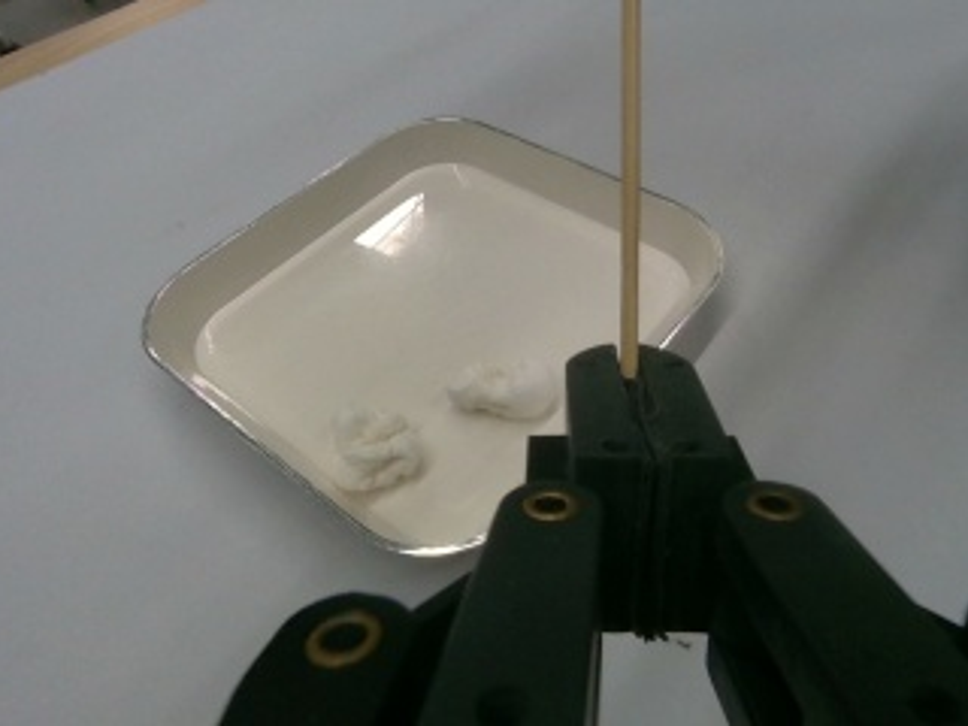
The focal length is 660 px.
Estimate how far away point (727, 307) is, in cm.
22.6
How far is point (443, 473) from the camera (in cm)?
18.9
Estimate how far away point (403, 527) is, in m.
0.179
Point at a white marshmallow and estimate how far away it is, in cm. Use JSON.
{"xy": [506, 388], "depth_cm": 19.8}
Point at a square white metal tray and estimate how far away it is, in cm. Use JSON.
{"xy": [431, 264], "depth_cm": 24.2}
